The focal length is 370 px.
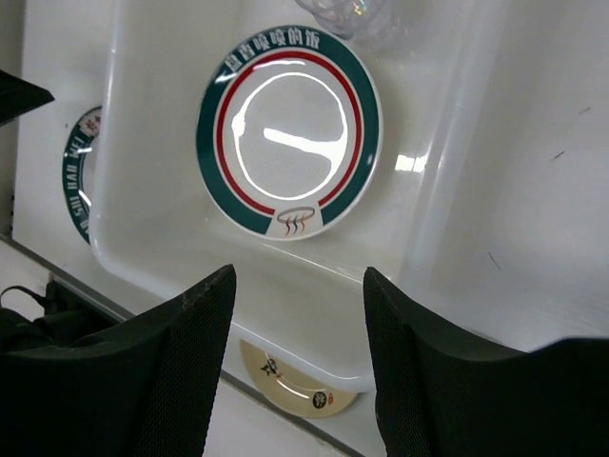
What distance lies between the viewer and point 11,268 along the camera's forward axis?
25.88 inches

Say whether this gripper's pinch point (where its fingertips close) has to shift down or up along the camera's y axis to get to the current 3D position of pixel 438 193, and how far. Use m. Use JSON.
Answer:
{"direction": "up", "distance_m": 0.047}

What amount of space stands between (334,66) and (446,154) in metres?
0.13

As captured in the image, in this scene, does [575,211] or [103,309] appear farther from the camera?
[103,309]

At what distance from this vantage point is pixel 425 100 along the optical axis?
0.33 meters

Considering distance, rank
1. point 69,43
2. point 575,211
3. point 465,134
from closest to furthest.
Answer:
point 575,211
point 465,134
point 69,43

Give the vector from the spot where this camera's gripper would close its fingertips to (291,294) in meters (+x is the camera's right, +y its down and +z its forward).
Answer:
(-0.013, 0.042, 0.180)

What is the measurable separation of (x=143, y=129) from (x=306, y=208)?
18.2 centimetres

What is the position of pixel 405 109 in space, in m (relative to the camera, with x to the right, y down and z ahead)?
(0.083, -0.105, 0.334)

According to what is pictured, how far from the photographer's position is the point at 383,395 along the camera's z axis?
0.11 metres

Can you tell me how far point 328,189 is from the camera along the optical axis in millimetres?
358

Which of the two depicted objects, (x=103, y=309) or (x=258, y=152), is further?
(x=103, y=309)

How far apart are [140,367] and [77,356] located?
0.01 m

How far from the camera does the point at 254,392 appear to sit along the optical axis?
449mm

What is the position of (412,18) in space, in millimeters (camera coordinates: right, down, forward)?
(87, -181, 323)

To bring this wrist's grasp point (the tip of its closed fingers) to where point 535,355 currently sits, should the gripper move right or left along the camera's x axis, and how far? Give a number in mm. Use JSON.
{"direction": "right", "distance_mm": 30}

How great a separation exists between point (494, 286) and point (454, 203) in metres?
0.08

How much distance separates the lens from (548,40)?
281mm

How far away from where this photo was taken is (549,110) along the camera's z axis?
0.28 m

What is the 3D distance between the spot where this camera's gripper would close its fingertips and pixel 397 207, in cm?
21.9

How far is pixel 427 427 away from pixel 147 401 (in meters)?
0.05

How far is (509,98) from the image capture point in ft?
0.97

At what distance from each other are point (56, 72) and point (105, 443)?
654 mm

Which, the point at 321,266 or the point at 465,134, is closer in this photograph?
the point at 465,134

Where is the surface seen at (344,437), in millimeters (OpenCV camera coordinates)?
(34, 227, 398)

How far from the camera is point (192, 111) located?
0.41m

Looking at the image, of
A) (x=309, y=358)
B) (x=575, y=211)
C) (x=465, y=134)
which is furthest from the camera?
(x=465, y=134)
